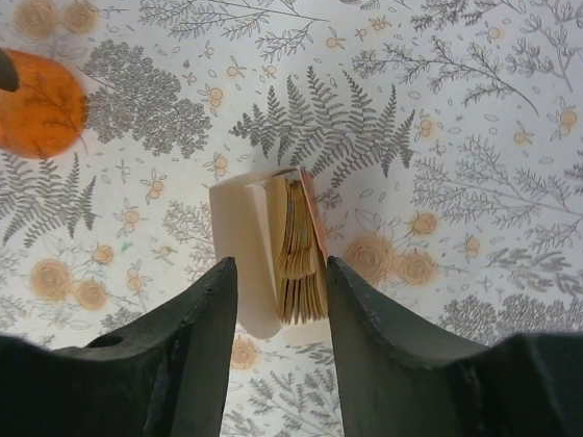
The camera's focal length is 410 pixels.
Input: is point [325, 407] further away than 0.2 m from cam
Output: Yep
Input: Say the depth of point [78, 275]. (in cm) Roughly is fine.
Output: 37 cm
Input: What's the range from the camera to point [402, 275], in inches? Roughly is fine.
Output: 14 in
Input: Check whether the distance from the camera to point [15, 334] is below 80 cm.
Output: Yep
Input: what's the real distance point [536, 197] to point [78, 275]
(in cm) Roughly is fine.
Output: 41 cm
